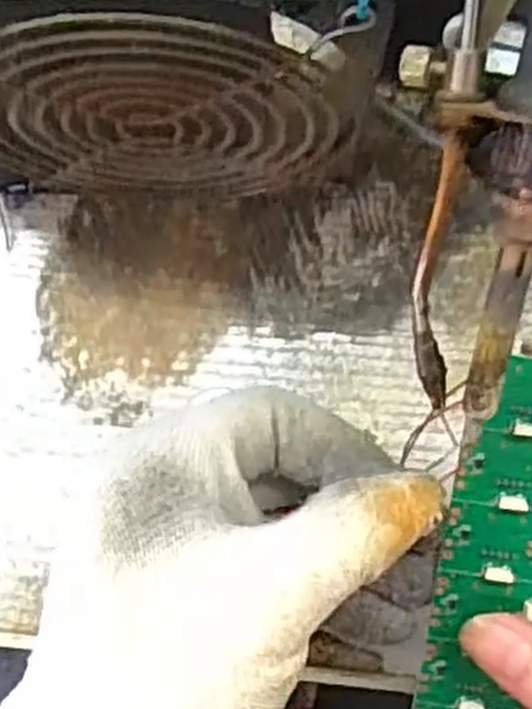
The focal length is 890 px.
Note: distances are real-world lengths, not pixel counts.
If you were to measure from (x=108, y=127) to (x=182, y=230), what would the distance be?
65 mm

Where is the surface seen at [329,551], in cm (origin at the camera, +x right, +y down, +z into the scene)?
(1.4, 4.5, 20.1)

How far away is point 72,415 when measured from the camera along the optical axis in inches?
11.80

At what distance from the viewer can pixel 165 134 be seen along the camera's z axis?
25.6 centimetres

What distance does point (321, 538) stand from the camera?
0.663ft

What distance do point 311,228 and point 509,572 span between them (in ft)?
0.444

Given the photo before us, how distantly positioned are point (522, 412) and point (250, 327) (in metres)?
0.105

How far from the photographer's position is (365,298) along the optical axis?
0.307 m

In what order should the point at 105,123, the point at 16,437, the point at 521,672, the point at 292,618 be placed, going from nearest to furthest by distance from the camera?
the point at 292,618 → the point at 521,672 → the point at 105,123 → the point at 16,437

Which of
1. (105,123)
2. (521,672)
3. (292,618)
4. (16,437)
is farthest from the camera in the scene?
(16,437)

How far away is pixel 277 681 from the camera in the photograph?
0.654ft

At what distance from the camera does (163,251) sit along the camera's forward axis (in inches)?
12.21

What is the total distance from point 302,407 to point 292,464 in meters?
0.015

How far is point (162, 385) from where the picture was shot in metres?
0.302

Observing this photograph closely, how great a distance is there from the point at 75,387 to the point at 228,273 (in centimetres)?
6.5

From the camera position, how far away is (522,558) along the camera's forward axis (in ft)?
0.778

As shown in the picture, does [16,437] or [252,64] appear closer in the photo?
[252,64]

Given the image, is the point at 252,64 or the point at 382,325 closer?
the point at 252,64

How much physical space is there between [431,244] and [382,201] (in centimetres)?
10.9

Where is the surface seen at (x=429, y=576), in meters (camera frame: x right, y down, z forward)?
(0.045, 0.060, 0.241)

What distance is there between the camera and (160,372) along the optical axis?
0.991 ft

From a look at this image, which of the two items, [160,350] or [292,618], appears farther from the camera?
[160,350]

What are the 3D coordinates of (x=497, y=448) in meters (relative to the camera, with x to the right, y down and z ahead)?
(0.060, 0.025, 0.233)
